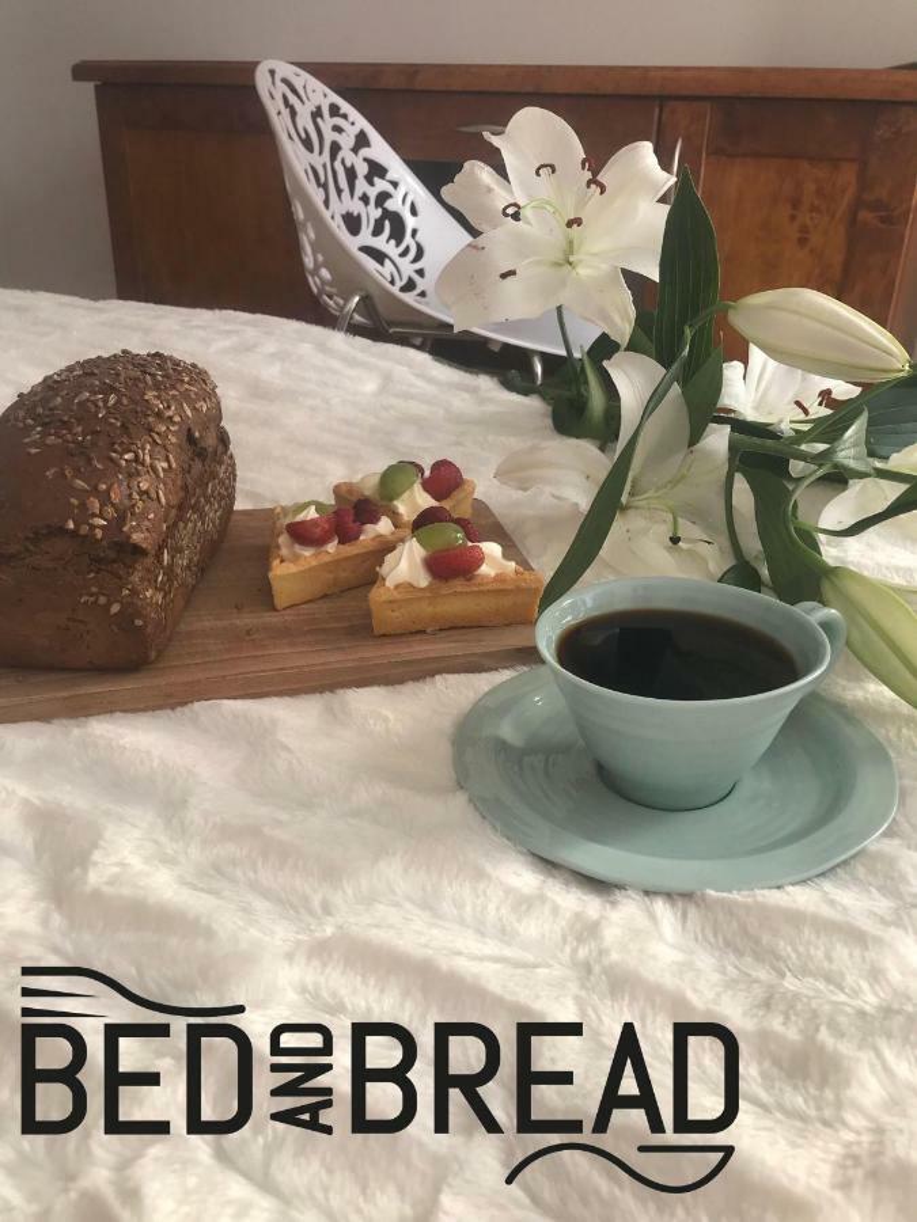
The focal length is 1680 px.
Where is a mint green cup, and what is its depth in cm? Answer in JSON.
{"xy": [688, 729], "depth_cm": 55.2}
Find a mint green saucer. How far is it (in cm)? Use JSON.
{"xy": [674, 846], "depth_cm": 56.8}
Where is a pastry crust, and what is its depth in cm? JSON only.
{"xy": [455, 603], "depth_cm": 71.5}
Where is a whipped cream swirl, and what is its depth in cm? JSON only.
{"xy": [421, 576], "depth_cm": 71.7}
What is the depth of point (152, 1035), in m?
0.505
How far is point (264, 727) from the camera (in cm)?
64.7
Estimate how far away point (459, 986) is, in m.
0.515
